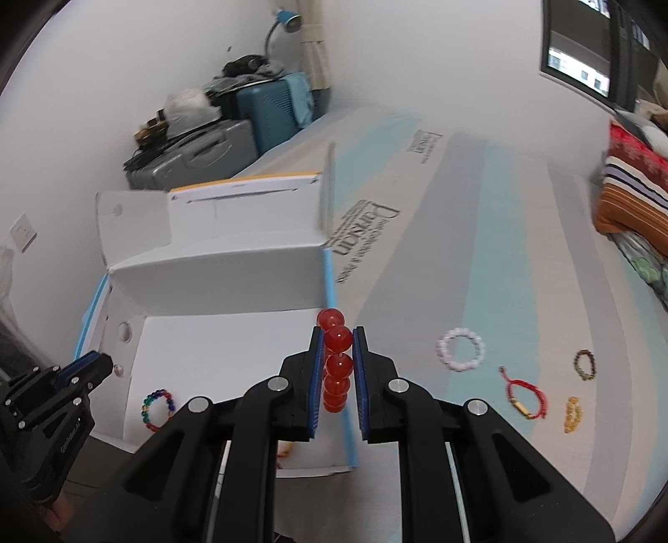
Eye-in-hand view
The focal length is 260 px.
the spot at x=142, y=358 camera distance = 298mm.
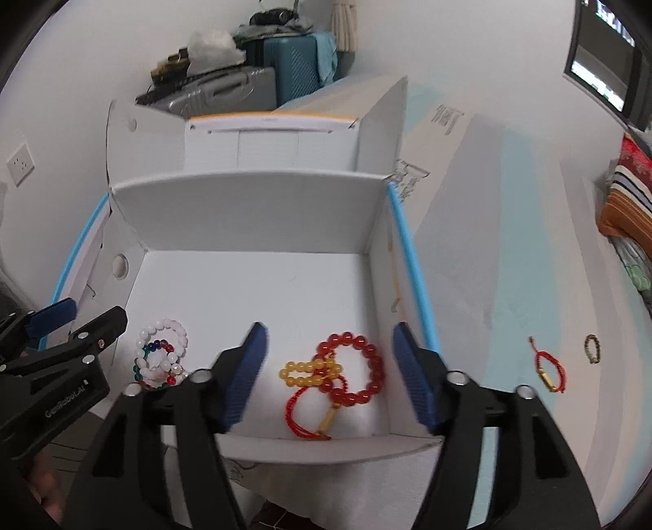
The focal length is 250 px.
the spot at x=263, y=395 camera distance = 215mm.
